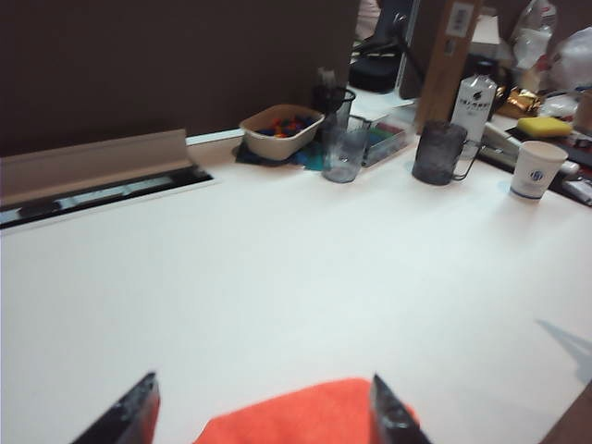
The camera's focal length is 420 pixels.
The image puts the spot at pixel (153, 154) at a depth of 70 cm.
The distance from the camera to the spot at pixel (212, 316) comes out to 45 cm.
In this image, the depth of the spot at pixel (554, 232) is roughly 66 cm.
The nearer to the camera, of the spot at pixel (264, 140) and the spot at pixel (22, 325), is the spot at pixel (22, 325).
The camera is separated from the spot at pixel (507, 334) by 47 cm.
